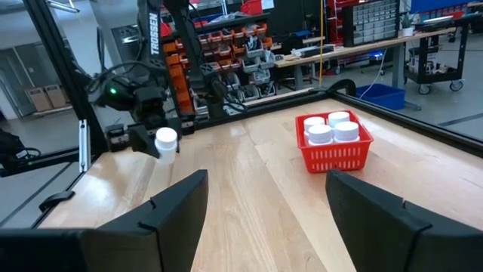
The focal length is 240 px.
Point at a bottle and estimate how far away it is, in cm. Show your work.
Position in the image: (167, 135)
Opposite edges: (166, 128), (166, 163)
Size in pixels = 163 - 128 = 35 px
Physical size ~ 6.8 cm
Distance = focal length * physical size / size in pixels = 240 * 6.8 / 35 = 46.6 cm
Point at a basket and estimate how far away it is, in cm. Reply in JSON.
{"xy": [343, 156], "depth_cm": 38.9}
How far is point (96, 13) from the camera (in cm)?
453.0
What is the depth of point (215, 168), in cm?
49.7
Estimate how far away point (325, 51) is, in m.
2.411
